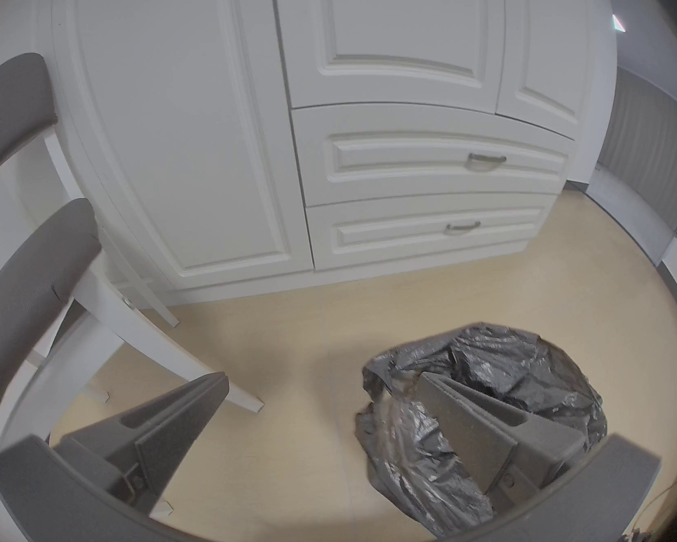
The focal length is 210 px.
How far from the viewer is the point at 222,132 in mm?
271

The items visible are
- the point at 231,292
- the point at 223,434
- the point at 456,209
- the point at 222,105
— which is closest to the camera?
the point at 222,105

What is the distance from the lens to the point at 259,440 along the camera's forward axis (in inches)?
13.14

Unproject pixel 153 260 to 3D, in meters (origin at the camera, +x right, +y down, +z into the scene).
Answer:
(-0.457, -0.028, 0.409)

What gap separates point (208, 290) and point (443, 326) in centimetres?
64.3

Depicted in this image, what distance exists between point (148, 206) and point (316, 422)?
55.4cm

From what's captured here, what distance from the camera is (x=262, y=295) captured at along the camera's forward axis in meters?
0.586

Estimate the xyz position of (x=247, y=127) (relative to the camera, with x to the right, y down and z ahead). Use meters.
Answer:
(-0.140, -0.229, 0.276)

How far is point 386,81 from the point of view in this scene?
0.261m

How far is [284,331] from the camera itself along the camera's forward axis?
0.511 meters

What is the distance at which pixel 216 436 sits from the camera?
32.8 cm

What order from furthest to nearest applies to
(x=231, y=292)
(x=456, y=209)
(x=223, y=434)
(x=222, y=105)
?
(x=231, y=292), (x=456, y=209), (x=223, y=434), (x=222, y=105)

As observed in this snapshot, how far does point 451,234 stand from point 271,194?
18.22 inches

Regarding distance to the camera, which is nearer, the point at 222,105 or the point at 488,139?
the point at 222,105

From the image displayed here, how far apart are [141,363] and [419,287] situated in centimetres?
83.6

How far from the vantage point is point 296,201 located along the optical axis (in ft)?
1.287

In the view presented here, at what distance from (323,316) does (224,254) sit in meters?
0.290

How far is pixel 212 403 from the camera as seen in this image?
7.3 centimetres

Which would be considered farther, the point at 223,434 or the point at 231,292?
the point at 231,292

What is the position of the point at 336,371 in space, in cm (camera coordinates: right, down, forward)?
(-0.2, 22.2, 44.1)

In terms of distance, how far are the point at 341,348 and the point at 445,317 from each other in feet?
0.930

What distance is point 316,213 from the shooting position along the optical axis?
42.0 centimetres

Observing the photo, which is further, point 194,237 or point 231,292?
point 231,292
